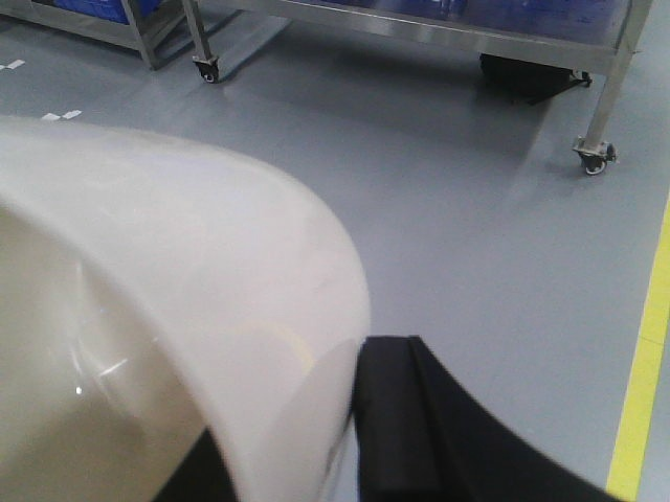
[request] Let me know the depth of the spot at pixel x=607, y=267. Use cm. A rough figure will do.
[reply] It's roughly 130 cm from the lens.
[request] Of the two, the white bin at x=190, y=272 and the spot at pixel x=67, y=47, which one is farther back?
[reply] The spot at pixel x=67, y=47 is more distant.
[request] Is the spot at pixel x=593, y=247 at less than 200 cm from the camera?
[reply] yes
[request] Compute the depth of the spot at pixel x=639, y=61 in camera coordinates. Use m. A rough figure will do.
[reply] It's roughly 1.89 m from the lens.
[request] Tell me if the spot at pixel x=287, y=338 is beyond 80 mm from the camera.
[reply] yes
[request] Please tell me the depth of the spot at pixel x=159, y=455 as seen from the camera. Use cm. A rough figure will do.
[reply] It's 19 cm away.
